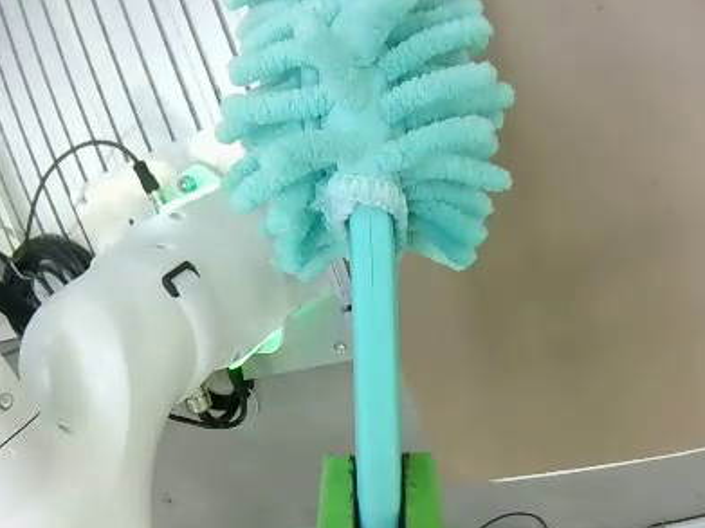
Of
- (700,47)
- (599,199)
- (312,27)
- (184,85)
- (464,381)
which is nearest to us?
(312,27)

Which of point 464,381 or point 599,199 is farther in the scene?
point 464,381

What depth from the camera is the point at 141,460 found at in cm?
32.0

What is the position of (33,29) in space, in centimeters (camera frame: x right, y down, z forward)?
(-33.5, -25.4, 61.5)

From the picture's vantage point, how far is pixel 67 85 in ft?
2.065

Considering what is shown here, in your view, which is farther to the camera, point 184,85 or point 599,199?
point 184,85

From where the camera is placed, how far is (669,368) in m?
0.367

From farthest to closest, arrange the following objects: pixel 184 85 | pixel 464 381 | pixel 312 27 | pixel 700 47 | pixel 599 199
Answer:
pixel 184 85, pixel 464 381, pixel 599 199, pixel 700 47, pixel 312 27

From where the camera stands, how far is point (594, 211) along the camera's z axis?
35.4 centimetres

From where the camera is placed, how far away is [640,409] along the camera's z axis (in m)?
0.384

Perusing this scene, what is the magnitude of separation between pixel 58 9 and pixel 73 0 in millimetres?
23

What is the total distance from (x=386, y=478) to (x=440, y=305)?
0.972 feet

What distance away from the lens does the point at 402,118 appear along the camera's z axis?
0.135m

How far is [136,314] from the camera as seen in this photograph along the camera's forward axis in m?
0.348

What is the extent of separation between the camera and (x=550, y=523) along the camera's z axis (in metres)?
1.411

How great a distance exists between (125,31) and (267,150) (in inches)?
20.95

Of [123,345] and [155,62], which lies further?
[155,62]

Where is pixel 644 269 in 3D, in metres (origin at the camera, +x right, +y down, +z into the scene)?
(0.168, 0.001, 0.353)

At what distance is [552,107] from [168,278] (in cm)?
24.2

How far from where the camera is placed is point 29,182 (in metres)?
0.695

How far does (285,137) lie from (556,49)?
249mm

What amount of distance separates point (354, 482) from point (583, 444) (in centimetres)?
33.1

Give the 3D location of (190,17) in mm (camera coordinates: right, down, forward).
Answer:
(-143, -224, 553)
